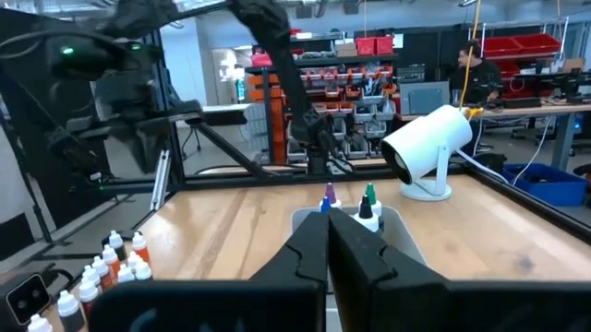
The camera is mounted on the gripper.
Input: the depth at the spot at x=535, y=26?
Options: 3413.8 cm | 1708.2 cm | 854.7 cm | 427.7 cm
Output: 427.7 cm
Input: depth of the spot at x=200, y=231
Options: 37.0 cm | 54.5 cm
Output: 54.5 cm
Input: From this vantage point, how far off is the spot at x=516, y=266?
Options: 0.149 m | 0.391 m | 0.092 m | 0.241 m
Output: 0.391 m
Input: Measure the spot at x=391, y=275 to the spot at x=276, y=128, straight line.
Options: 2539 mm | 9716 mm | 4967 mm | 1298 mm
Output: 2539 mm
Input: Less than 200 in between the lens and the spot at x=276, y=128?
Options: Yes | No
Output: Yes
